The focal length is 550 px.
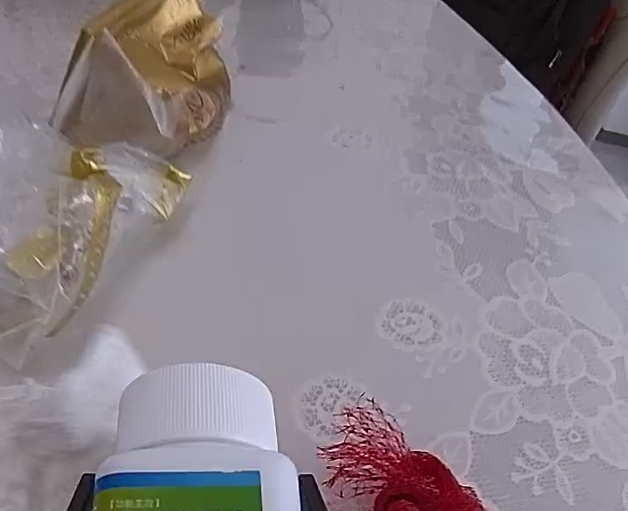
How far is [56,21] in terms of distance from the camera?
0.45m

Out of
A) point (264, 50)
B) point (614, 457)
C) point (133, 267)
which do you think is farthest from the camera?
point (264, 50)

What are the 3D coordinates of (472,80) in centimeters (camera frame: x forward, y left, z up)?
(41.0, -12.8, 14.0)

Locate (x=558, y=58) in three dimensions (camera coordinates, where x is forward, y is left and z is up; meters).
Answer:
(0.769, -0.390, 0.316)

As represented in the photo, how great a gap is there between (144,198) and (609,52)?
825mm

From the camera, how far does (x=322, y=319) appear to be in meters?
0.21

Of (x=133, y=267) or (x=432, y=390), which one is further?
(x=133, y=267)

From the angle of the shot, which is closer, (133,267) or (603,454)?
(603,454)

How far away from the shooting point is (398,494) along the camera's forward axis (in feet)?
0.47

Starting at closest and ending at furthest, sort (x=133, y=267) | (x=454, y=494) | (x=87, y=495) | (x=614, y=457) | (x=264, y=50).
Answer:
1. (x=87, y=495)
2. (x=454, y=494)
3. (x=614, y=457)
4. (x=133, y=267)
5. (x=264, y=50)

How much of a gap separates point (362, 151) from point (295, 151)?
0.124 feet

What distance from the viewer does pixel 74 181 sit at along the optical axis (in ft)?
0.60

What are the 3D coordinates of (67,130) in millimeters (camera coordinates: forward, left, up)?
(252, 119, 66)

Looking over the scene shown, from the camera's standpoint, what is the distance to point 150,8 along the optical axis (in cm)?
29.9

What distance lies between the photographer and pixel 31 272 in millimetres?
160

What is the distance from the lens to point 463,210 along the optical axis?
280 millimetres

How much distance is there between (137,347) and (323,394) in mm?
70

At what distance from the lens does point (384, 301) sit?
22.6 cm

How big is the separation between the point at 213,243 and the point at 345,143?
0.368 ft

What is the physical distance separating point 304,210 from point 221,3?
329 millimetres

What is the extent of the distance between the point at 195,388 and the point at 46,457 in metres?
0.06

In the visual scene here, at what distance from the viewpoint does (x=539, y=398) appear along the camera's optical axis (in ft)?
0.66

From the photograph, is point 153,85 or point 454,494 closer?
point 454,494
